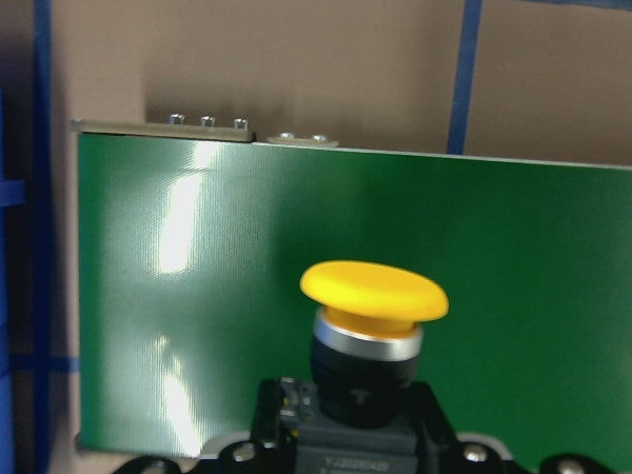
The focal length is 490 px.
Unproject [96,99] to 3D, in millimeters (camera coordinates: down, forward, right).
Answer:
(-78, 277, -125)

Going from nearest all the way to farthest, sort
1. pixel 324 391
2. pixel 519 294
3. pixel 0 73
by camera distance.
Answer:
pixel 324 391
pixel 519 294
pixel 0 73

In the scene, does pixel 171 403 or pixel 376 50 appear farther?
pixel 376 50

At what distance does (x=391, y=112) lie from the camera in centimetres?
28.3

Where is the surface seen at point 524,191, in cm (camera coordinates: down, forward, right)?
(-2.1, 22.6, 9.6)

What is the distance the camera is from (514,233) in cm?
22.9

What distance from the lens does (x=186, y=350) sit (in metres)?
0.23

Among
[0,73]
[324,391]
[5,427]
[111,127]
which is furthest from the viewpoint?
[5,427]

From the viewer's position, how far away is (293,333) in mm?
233

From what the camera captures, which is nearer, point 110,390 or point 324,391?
point 324,391

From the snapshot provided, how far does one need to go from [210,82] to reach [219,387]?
16.6 centimetres

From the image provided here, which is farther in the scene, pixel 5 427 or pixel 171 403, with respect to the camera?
pixel 5 427

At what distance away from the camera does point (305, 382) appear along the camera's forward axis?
15.0cm

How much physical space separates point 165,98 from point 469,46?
0.18m

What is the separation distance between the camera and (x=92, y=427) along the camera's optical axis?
0.24 m

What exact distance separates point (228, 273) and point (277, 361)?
49 mm

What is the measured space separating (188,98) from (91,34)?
6.3cm

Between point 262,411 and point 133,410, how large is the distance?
130 millimetres

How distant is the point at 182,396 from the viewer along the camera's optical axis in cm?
23.6

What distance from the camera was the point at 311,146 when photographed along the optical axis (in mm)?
220

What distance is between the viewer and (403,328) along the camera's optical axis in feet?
0.45

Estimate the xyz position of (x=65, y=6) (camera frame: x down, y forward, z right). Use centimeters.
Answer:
(-12.8, 26.9, -13.9)

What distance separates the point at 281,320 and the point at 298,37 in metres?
0.16
